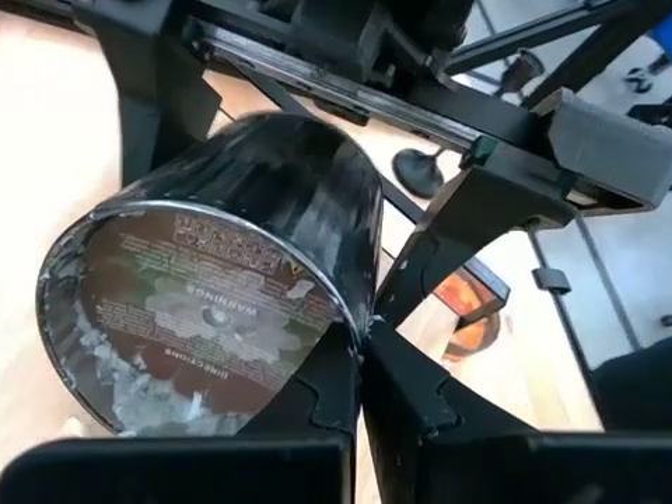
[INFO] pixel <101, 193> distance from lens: 332 mm
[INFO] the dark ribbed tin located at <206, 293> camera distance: 126 mm
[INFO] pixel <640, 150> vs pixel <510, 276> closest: Pixel <640, 150>
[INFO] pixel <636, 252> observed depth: 2558 mm
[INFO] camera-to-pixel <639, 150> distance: 113 mm
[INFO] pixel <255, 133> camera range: 138 mm
